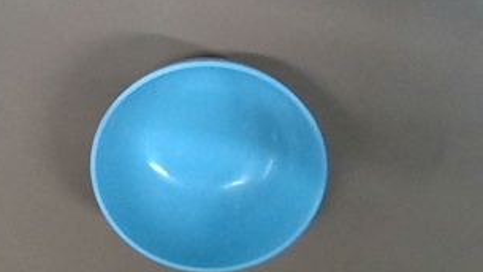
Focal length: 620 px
Q1. What's the blue bowl's width, in m? Just the number.
A1. 0.135

Q2. distance camera the blue bowl
[m] Just the number.
A2. 0.395

